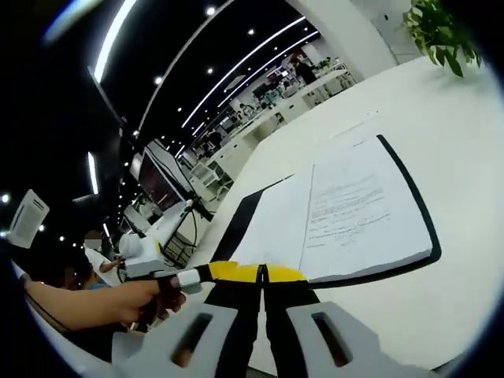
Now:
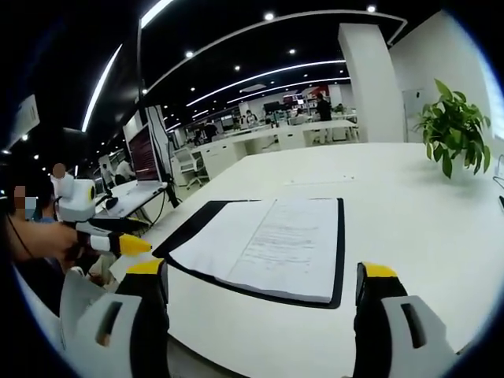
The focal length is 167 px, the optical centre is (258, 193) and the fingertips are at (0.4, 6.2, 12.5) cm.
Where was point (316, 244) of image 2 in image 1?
[384, 192]
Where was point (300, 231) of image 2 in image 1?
[357, 185]
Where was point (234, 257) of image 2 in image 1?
[298, 247]
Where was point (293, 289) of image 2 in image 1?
[387, 257]
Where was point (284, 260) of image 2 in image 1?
[358, 225]
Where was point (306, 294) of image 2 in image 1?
[405, 257]
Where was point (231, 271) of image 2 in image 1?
[300, 265]
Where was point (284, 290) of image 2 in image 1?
[378, 264]
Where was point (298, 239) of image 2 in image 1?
[361, 195]
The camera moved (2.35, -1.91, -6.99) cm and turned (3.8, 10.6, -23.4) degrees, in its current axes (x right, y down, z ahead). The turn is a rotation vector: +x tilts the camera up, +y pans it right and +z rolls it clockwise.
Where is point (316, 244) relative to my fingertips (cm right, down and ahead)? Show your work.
In image 1: (384, 192)
Lens distortion: too large to triangulate
Depth by eye ≈ 29.6 cm
Right of the camera ≈ 11.1 cm
Down from the camera ≈ 9.8 cm
From the fingertips = (right, down, depth) − fingertips = (11.1, 9.8, 29.6) − (0.4, 6.2, 12.5) = (10.7, 3.6, 17.1) cm
Between the fingers? no
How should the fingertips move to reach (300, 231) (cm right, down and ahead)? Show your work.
In image 1: (357, 185)
Lens distortion: too large to triangulate
Depth by eye ≈ 34.7 cm
Right of the camera ≈ 9.1 cm
Down from the camera ≈ 8.2 cm
From the fingertips = (right, down, depth) − fingertips = (9.1, 8.2, 34.7) − (0.4, 6.2, 12.5) = (8.7, 2.0, 22.2) cm
Between the fingers? no
